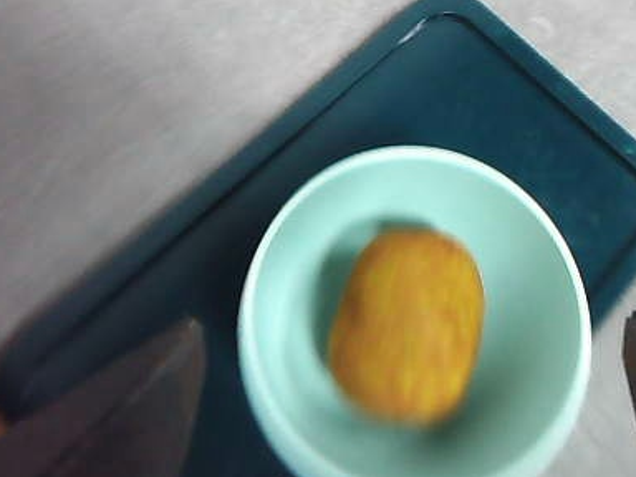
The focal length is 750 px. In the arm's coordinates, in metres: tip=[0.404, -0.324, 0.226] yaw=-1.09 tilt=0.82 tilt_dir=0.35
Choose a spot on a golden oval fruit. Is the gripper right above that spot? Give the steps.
Golden oval fruit: at (406, 325)
Spot straight below the gripper: (357, 444)
Offset right in the picture ≈ 0.014 m
Offset up in the picture ≈ 0.036 m
Picture right, in the arm's axes = (cos(yaw), sin(yaw)) = (cos(-1.09), sin(-1.09)) = (0.462, -0.887)
Picture up, in the arm's axes = (-sin(yaw), cos(yaw)) = (0.887, 0.462)
Move = offset right × picture right + offset up × picture up = 0.014 × (0.462, -0.887) + 0.036 × (0.887, 0.462) = (0.038, 0.004) m
Target = tip + move = (0.404, -0.324) + (0.038, 0.004) = (0.442, -0.320) m
Length of the move = √(0.038² + 0.004²) = 0.038 m
Lined up (within 0.02 m)? 0.038 ≥ 0.02, so no
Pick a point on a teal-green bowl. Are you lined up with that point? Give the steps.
Teal-green bowl: at (529, 375)
Spot straight below the gripper: (357, 444)
Offset right in the picture ≈ 0.062 m
Offset up in the picture ≈ 0.022 m
Picture right, in the arm's axes = (cos(yaw), sin(yaw)) = (cos(-1.09), sin(-1.09)) = (0.462, -0.887)
Picture up, in the arm's axes = (-sin(yaw), cos(yaw)) = (0.887, 0.462)
Move = offset right × picture right + offset up × picture up = 0.062 × (0.462, -0.887) + 0.022 × (0.887, 0.462) = (0.048, -0.045) m
Target = tip + move = (0.404, -0.324) + (0.048, -0.045) = (0.452, -0.369) m
Length of the move = √(0.048² + (-0.045)²) = 0.066 m
Lined up (within 0.02 m)? 0.066 ≥ 0.02, so no
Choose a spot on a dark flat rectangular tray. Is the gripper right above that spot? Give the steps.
Dark flat rectangular tray: at (491, 88)
Spot straight below the gripper: (357, 444)
Offset right in the picture ≈ 0.061 m
Offset up in the picture ≈ 0.162 m
Picture right, in the arm's axes = (cos(yaw), sin(yaw)) = (cos(-1.09), sin(-1.09)) = (0.462, -0.887)
Picture up, in the arm's axes = (-sin(yaw), cos(yaw)) = (0.887, 0.462)
Move = offset right × picture right + offset up × picture up = 0.061 × (0.462, -0.887) + 0.162 × (0.887, 0.462) = (0.172, 0.021) m
Target = tip + move = (0.404, -0.324) + (0.172, 0.021) = (0.576, -0.303) m
Length of the move = √(0.172² + 0.021²) = 0.173 m
Lined up (within 0.02 m)? 0.173 ≥ 0.02, so no
